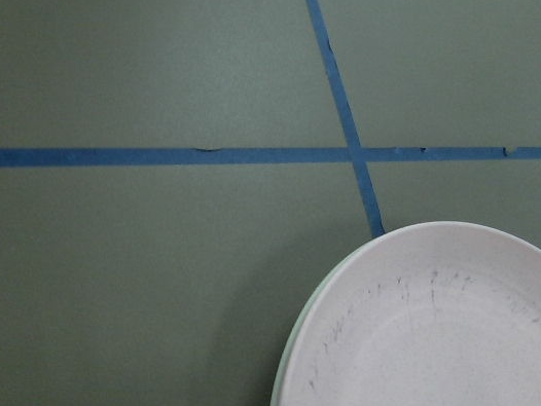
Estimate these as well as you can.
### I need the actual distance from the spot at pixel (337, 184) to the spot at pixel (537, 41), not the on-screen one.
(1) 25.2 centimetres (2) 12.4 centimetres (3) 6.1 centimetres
(1)

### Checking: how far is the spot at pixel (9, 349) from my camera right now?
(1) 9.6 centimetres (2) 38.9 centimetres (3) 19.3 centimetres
(3)

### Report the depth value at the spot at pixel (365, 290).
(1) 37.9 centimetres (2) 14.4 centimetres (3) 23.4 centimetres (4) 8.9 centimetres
(3)

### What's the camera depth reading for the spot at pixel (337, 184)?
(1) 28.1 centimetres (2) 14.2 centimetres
(1)

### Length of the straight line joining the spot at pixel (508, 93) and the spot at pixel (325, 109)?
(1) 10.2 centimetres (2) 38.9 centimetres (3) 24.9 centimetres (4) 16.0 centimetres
(4)

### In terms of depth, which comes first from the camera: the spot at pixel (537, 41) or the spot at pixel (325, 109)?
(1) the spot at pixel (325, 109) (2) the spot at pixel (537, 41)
(1)

